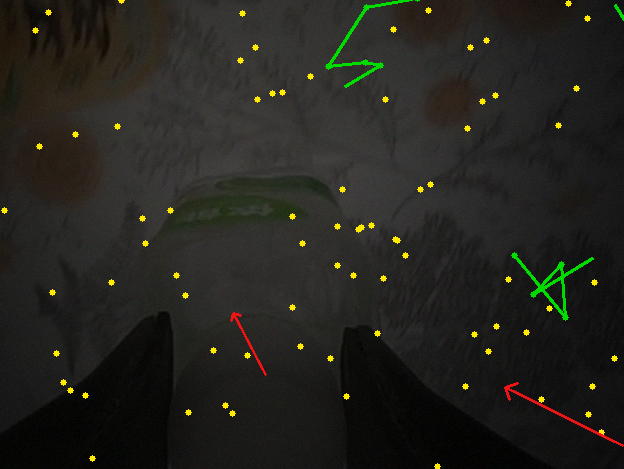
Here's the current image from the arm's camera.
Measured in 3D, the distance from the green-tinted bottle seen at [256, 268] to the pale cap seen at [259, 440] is 4.9 centimeters.
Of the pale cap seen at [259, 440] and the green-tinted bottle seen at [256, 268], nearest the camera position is the pale cap.
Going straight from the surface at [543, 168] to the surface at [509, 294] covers 5.8 centimeters.
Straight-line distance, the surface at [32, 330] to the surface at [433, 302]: 19.2 centimeters.
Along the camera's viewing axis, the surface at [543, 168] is 33.8 centimeters out.
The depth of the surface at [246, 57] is 33.4 centimeters.
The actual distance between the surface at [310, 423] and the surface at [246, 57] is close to 22.8 centimeters.
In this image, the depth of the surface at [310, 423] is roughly 13.6 centimeters.
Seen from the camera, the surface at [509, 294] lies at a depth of 35.3 centimeters.
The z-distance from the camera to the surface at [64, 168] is 35.2 centimeters.
